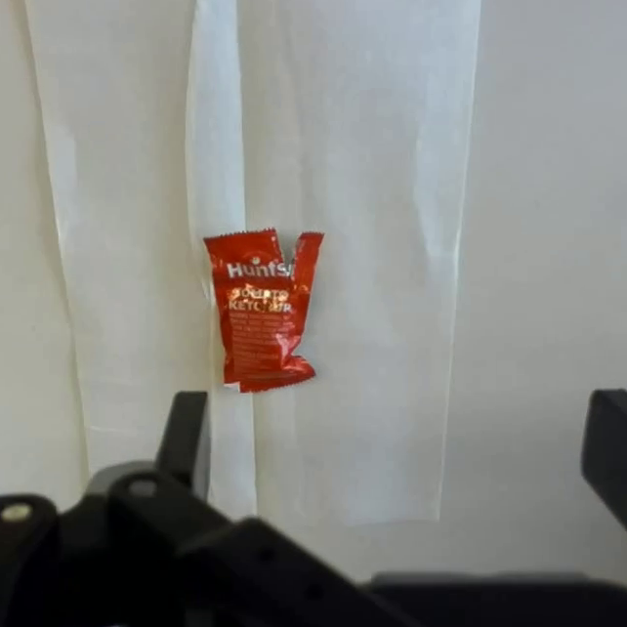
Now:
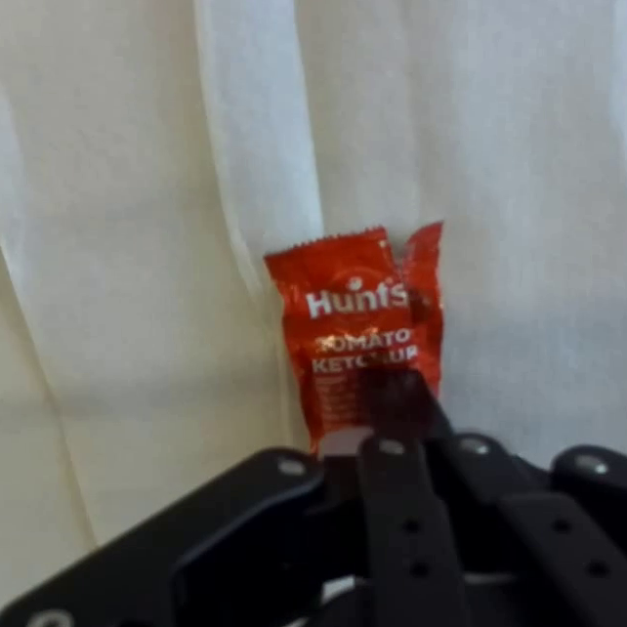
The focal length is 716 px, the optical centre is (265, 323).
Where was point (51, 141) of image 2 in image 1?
[95, 166]
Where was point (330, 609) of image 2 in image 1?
on the gripper
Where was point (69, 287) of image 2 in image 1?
[91, 251]
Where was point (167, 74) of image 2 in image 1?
[166, 140]
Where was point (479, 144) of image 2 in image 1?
[338, 204]
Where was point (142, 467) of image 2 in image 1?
[118, 370]
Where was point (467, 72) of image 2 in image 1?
[334, 164]
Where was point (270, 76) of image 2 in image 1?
[223, 149]
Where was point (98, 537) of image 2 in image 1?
[83, 412]
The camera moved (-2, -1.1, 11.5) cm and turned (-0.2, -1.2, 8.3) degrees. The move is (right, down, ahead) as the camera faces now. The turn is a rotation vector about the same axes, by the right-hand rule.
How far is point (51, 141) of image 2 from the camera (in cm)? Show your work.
Same point in image 1: (95, 166)
Lens distortion: small
With the camera's turn undone = (95, 166) rotated by (0.2, 1.2, -8.3) degrees = (90, 189)
Parallax in y = 189 − 141 = 48 px
Pixels from centre = 189 − 323 = -134 px
Depth = (focal length × move down − pixels from centre × move ahead) ÷ parallax = (716 × (-1.1) − (-134) × 11.5) ÷ 48 = (-787.6 − (-1541)) ÷ 48 = 753.4 ÷ 48 = 15.7 cm
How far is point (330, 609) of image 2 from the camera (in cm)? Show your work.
Same point in image 1: it moves with the camera, so can't triangulate
Depth ≈ 9.2 cm
